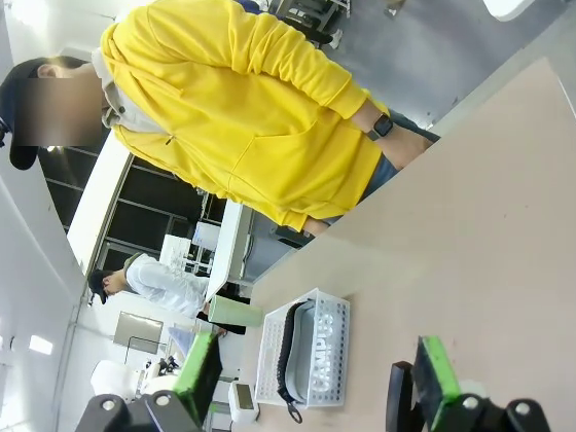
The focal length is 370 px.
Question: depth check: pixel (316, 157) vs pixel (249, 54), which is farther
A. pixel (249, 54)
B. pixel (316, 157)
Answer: B

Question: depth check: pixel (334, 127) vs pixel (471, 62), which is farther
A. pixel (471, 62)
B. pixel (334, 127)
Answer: A

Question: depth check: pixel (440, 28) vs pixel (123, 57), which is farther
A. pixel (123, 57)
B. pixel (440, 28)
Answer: B

